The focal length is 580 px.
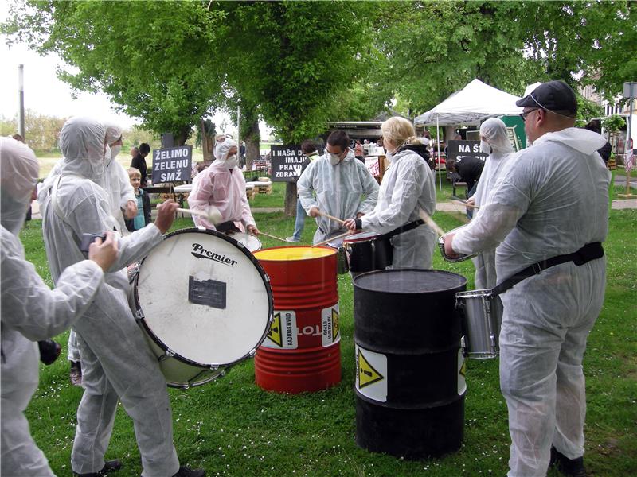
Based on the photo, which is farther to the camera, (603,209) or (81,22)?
(81,22)

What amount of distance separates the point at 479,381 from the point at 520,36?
1969cm

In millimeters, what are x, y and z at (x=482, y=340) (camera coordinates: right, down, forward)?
(954, 594, 3357)

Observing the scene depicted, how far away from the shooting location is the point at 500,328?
334 centimetres

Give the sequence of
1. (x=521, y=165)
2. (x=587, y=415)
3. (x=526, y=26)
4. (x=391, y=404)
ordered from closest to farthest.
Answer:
(x=521, y=165)
(x=391, y=404)
(x=587, y=415)
(x=526, y=26)

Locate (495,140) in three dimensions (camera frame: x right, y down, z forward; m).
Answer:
(1.76, -0.98, 5.75)

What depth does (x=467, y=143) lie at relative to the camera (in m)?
15.9

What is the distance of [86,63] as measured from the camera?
14.2 m

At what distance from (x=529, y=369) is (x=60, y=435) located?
10.6ft

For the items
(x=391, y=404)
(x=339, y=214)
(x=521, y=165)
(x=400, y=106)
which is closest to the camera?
(x=521, y=165)

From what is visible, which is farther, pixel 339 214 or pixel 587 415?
pixel 339 214

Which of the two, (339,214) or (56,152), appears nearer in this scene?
(56,152)

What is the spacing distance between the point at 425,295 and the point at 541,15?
20.4 m

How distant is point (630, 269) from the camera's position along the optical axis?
846 cm

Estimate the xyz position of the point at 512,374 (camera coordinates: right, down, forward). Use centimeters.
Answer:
(99, 70, 296)

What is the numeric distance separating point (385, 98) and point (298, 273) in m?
23.2

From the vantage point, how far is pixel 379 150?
1653 cm

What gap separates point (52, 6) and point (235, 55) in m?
5.10

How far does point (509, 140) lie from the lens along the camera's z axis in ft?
19.5

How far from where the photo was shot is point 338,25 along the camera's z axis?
11742 millimetres

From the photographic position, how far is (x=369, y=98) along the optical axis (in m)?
28.6

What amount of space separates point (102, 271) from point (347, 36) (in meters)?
10.7

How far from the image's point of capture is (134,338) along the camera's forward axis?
301cm
